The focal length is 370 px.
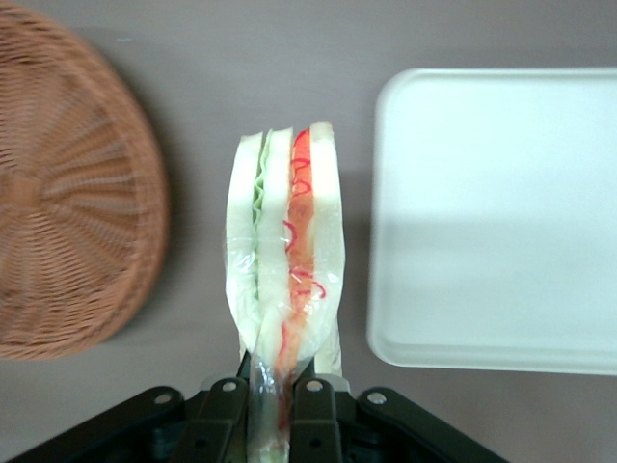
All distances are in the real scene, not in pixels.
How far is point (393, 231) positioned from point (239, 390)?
0.249 metres

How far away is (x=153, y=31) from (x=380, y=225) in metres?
0.256

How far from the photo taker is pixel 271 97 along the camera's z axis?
1.054 feet

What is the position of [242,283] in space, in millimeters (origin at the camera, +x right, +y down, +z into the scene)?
(-27, 18, 147)

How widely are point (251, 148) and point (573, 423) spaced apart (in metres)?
0.416

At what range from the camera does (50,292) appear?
14.28 inches

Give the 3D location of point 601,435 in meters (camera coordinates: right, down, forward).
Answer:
(0.288, 0.198, 0.371)

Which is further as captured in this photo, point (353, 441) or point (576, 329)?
point (576, 329)

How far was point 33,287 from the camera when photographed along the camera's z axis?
0.362 metres

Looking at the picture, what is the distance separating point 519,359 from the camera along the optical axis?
35.6cm

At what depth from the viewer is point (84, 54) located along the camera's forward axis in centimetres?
26.6

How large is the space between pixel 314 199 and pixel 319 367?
6.7 centimetres

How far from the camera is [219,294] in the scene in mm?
362

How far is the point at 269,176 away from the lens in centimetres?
16.4

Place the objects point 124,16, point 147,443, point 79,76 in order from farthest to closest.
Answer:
point 124,16 > point 79,76 > point 147,443

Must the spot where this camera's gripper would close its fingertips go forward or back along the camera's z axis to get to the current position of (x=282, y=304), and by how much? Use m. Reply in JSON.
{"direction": "back", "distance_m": 0.022}

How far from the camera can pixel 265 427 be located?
12.3 cm

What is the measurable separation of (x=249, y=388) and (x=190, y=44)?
300mm

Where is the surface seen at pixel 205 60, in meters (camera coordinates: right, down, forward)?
(-0.090, -0.150, 0.317)

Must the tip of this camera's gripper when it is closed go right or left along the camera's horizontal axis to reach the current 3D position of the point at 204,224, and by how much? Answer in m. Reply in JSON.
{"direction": "left", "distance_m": 0.087}

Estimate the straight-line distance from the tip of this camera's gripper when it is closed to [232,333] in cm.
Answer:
22.2

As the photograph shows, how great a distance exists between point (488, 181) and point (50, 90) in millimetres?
384

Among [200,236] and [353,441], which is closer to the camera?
[353,441]

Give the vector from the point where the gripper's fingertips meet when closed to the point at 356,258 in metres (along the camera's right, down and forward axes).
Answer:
(0.054, -0.032, 0.184)

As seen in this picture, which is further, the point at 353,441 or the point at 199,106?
the point at 199,106

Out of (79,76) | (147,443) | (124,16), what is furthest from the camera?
(124,16)

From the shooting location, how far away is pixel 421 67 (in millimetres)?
308
